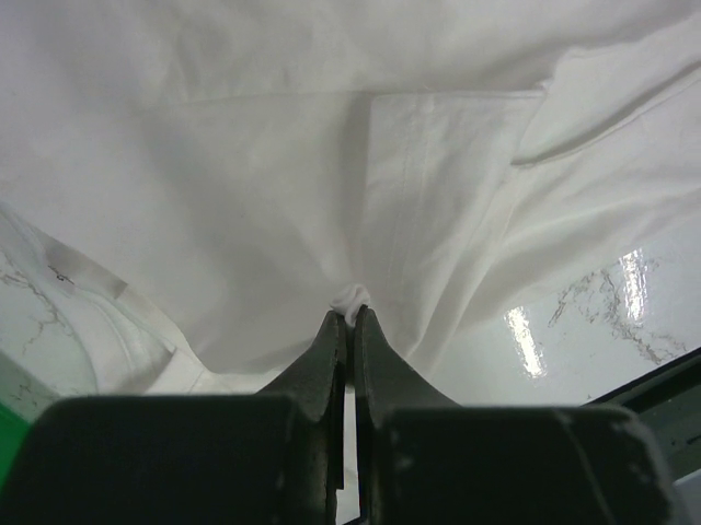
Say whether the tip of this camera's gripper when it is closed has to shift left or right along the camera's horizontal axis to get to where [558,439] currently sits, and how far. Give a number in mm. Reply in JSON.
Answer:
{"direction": "right", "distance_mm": 17}

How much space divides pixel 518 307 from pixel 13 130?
25.1 centimetres

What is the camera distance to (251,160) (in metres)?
0.180

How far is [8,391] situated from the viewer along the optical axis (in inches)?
8.17

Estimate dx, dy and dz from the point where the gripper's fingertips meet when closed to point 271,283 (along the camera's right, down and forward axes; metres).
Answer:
(-0.040, -0.009, 0.060)

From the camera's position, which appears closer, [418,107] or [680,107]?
[418,107]

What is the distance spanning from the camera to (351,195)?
0.642 feet

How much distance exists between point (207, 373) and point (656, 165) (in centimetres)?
25.5

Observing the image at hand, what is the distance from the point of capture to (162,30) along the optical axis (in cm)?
15.2

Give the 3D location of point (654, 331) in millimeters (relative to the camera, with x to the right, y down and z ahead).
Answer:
(200, 45, 285)

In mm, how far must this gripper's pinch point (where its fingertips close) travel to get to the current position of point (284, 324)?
79

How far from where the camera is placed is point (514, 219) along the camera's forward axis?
21.2 centimetres

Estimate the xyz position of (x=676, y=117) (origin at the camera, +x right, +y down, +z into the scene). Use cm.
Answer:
(15.6, -7.2, 20.7)

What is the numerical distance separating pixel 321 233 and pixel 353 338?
0.091 metres

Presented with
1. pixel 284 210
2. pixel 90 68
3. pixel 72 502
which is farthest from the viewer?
pixel 284 210

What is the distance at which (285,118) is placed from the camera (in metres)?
0.175

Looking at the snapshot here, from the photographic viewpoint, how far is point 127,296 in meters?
0.197

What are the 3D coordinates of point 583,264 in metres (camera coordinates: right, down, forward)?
(0.125, 0.000, 0.236)

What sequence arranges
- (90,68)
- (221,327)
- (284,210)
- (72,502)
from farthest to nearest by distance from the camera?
(221,327), (284,210), (90,68), (72,502)

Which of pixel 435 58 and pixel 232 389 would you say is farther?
pixel 232 389

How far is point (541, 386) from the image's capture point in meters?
0.287

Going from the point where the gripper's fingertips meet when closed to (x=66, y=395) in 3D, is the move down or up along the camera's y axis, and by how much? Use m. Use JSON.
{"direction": "down", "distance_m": 0.048}

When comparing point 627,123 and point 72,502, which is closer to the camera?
point 72,502

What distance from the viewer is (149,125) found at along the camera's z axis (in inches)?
6.53

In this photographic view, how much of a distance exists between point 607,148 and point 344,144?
12.8 centimetres

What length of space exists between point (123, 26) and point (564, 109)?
0.599 feet

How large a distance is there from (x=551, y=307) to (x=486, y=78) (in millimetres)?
143
